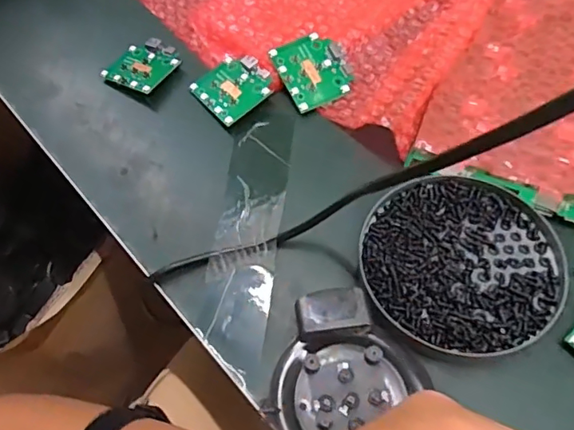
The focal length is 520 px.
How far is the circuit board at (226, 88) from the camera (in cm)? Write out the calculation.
Endpoints: (210, 113), (266, 70)
Real size: about 5.6 cm
Size in the image = sqrt((266 - 210)^2 + (113 - 70)^2) = 71 px
Depth = focal length * real size / size in the image = 520 * 5.6 / 71 = 41.0 cm
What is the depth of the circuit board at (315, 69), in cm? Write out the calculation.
Endpoints: (297, 38), (328, 105)
Real size: about 5.7 cm
Size in the image = sqrt((328 - 297)^2 + (105 - 38)^2) = 74 px
Depth = focal length * real size / size in the image = 520 * 5.7 / 74 = 40.1 cm
